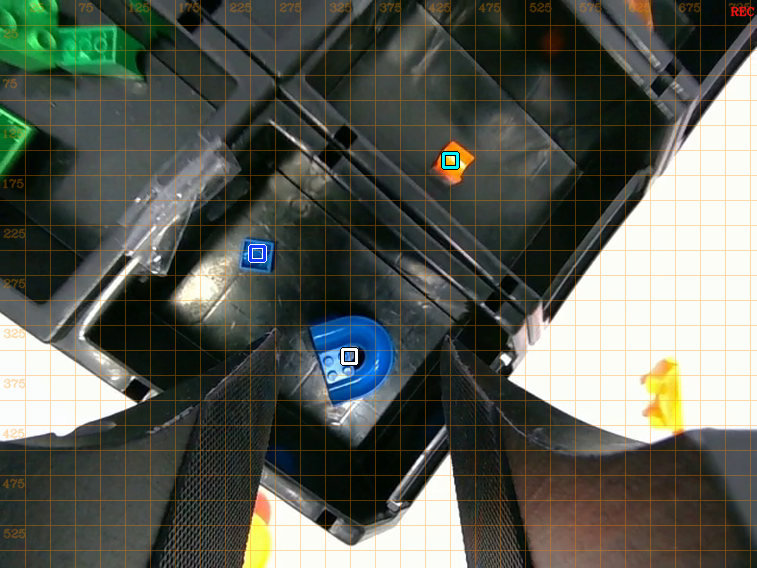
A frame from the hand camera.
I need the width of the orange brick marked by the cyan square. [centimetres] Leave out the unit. 1.6
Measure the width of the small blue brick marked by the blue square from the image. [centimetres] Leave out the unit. 1.6
